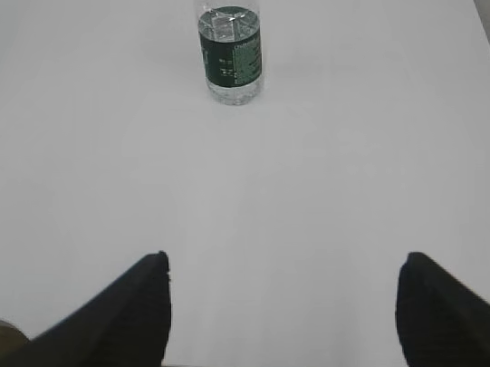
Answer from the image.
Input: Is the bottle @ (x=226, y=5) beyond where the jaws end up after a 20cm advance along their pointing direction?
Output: Yes.
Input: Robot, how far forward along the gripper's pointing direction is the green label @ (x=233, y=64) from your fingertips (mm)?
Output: 339mm.
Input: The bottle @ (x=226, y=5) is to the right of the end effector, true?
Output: No.
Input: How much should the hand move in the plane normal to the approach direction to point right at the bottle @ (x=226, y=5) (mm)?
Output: 42mm left, then 47mm up.
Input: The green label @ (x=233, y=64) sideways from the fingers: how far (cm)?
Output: 4.1cm left.
